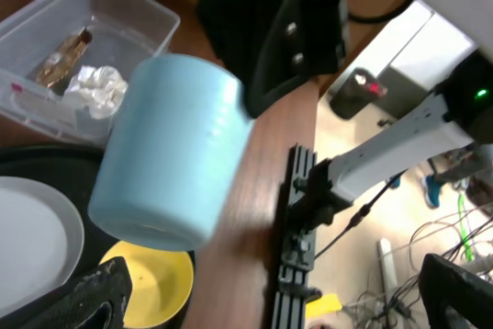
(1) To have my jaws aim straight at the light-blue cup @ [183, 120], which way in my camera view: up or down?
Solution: up
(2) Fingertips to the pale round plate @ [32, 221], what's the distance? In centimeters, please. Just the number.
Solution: 44.4
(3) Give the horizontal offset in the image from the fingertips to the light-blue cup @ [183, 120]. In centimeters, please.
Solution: 4.3 left
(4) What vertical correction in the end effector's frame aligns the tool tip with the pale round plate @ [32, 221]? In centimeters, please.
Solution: 16.7 down
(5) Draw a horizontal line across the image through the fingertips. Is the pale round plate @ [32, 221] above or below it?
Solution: above
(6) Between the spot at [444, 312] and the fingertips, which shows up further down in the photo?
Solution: the spot at [444, 312]
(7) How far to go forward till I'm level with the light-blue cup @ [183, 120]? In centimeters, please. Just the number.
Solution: 6.3
